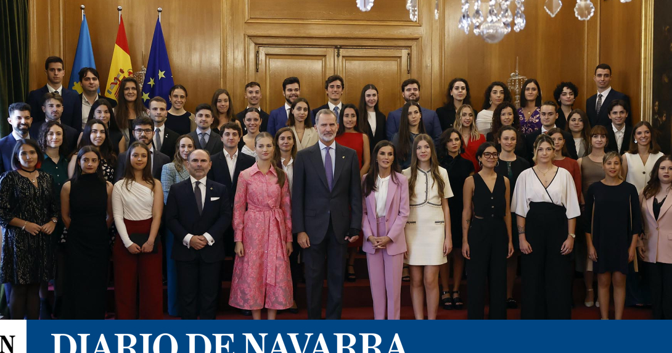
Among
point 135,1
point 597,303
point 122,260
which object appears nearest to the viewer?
point 122,260

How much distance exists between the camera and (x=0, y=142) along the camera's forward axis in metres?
4.60

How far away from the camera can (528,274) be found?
4.71 meters

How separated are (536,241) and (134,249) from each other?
3.00 meters

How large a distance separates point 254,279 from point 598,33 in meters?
5.01

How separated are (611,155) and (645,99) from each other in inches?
67.1

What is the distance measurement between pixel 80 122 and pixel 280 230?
8.03 feet

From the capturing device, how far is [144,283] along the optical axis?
14.5 ft

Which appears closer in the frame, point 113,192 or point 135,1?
point 113,192

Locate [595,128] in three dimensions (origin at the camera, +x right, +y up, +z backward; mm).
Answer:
(2263, 421, -5277)

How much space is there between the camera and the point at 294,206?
4490 millimetres

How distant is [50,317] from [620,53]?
6.12m

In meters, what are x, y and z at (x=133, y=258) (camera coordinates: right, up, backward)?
(-1.47, -0.60, -4.42)

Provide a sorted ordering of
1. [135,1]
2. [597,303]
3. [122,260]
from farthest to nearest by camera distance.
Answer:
[135,1] > [597,303] > [122,260]

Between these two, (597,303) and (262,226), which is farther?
(597,303)

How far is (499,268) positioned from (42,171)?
11.2ft

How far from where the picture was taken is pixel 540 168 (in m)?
4.76

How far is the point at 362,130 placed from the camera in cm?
577

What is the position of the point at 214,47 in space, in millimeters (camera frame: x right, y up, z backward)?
(-1442, 1530, -7268)

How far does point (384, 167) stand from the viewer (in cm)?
454

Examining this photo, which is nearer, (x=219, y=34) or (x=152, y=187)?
(x=152, y=187)

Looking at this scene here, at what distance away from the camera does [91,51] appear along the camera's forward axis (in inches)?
266

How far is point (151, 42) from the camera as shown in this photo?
7.18m
